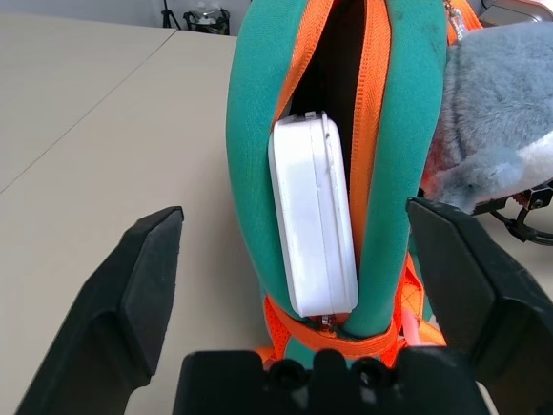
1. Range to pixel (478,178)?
about 137 mm
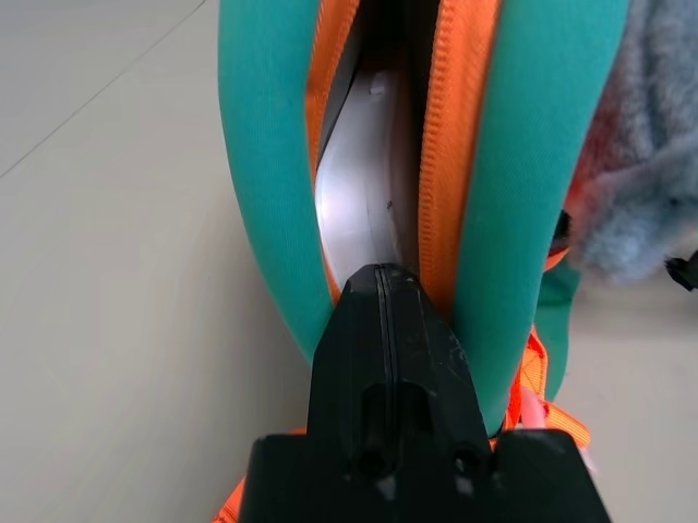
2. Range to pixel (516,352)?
about 103 mm
